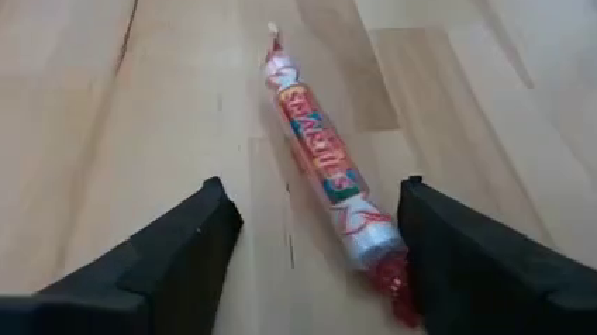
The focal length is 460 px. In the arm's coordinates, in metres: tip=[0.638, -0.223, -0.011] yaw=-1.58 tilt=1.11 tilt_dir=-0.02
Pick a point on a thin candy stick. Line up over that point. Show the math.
Thin candy stick: at (328, 169)
Going straight down, the gripper lands at: (313, 200)
Gap right in the picture ≈ 0.003 m
Gap up in the picture ≈ 0.004 m
Picture right, in the arm's axes = (cos(yaw), sin(yaw)) = (cos(-1.58), sin(-1.58)) = (-0.009, -1.000)
Picture up, in the arm's axes = (-sin(yaw), cos(yaw)) = (1.000, -0.009)
Move = gap right × picture right + gap up × picture up = 0.003 × (-0.009, -1.000) + 0.004 × (1.000, -0.009) = (0.004, -0.003) m
Target = tip + move = (0.638, -0.223) + (0.004, -0.003) = (0.642, -0.226) m
Distance to move = √(0.004² + (-0.003)²) = 0.005 m
Lined up already (within 0.02 m)? 0.005 < 0.02, so yes
